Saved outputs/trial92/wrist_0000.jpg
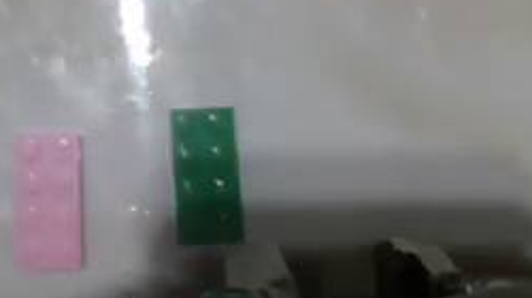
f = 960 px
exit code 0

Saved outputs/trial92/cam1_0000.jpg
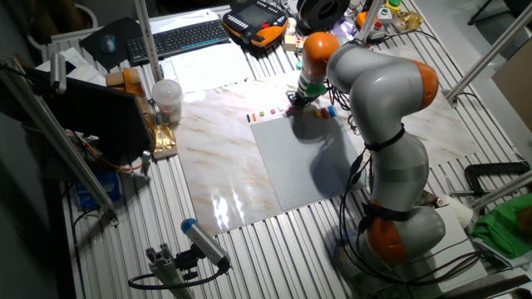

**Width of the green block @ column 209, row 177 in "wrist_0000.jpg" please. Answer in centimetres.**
1.6cm

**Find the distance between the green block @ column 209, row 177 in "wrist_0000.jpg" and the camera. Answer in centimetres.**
23.5cm

